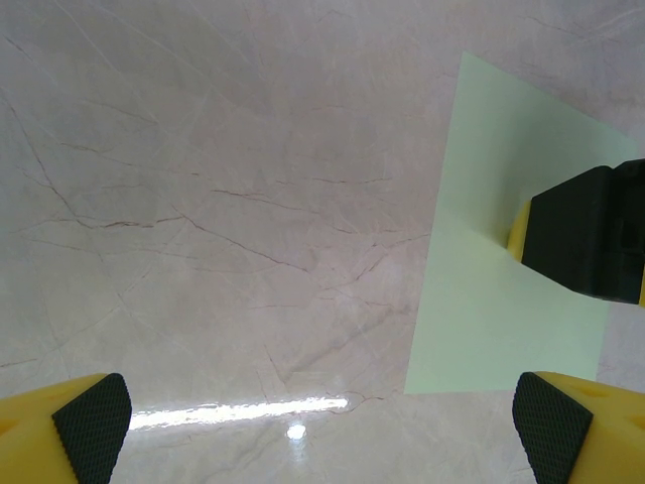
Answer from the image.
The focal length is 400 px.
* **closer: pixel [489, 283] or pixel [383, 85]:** Pixel [383, 85].
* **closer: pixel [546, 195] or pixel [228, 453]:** Pixel [228, 453].
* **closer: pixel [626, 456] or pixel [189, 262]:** Pixel [626, 456].
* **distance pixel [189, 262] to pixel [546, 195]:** 18.1cm.
